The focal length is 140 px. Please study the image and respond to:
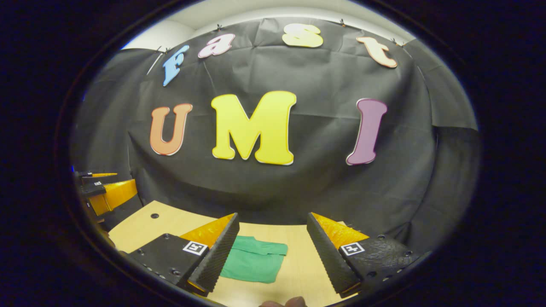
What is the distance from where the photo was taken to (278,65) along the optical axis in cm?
46.3

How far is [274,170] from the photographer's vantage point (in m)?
0.537

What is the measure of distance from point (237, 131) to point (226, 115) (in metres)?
0.095

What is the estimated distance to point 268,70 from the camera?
469 mm

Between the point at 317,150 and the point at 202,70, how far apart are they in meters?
0.721

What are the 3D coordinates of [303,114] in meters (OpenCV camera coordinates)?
(0.109, -0.177, 0.476)

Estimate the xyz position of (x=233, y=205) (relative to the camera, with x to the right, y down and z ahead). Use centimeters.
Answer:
(-19.4, 26.1, 59.7)

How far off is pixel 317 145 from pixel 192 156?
0.550 metres

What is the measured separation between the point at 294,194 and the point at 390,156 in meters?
0.492

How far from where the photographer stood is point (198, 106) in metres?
0.526

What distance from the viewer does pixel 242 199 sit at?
1.915ft

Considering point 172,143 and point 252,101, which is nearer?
point 252,101

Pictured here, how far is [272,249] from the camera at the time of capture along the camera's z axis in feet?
1.355

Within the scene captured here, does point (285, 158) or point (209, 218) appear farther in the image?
point (209, 218)

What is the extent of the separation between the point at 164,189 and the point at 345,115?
3.460 feet

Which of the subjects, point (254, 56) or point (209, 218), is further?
point (209, 218)

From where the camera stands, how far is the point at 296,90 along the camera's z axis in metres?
0.470

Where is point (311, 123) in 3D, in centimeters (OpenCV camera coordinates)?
(13.7, -14.1, 47.9)

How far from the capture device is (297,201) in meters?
0.572

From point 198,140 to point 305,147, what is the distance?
462mm

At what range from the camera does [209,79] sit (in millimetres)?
501
